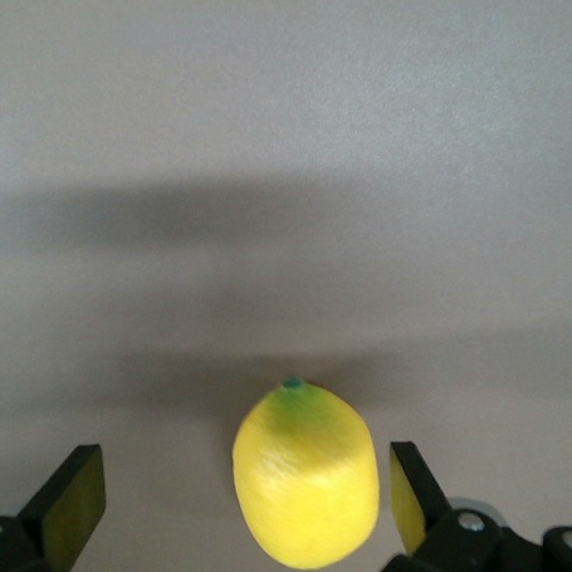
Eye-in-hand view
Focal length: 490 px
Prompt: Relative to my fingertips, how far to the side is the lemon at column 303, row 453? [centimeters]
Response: About 2.0 cm to the right, I think.

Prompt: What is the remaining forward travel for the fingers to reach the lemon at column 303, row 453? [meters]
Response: 0.011 m more.

